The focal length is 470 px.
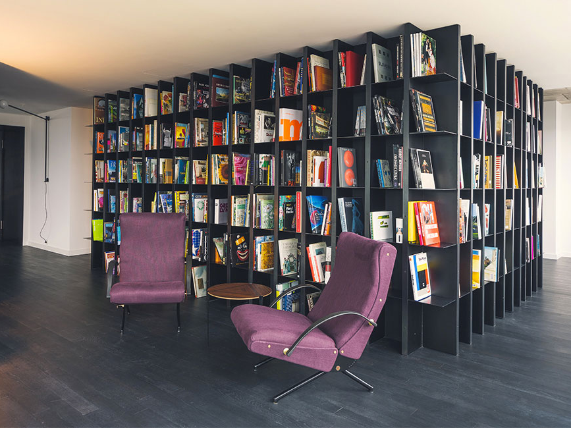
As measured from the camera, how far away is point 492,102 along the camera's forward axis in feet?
15.6

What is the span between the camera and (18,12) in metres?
3.68

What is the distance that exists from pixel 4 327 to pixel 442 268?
4003 millimetres

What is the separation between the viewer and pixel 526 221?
5692mm

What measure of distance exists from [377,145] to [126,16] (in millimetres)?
2378

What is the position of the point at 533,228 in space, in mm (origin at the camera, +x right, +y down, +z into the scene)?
(3137, 188, 6101)

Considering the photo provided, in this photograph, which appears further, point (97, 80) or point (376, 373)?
point (97, 80)

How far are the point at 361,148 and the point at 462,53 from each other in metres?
1.17

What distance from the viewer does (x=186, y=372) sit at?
11.0ft

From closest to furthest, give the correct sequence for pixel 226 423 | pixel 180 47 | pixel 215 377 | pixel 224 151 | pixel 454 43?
pixel 226 423
pixel 215 377
pixel 454 43
pixel 180 47
pixel 224 151

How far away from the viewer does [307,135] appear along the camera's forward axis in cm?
451

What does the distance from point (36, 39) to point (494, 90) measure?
4398 mm

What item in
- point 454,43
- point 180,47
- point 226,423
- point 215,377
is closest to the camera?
point 226,423

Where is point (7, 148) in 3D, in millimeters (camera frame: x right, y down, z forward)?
(-5764, -1359, 9603)

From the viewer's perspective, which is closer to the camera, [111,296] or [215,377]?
[215,377]

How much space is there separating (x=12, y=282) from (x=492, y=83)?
6.25 metres

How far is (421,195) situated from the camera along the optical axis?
4190mm

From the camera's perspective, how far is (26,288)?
5908mm

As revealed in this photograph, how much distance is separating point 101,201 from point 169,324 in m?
3.48

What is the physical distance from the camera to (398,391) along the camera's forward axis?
124 inches

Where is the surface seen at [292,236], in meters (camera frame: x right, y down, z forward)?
(0.07, 0.23, 4.94)

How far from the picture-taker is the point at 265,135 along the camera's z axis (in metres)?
4.93
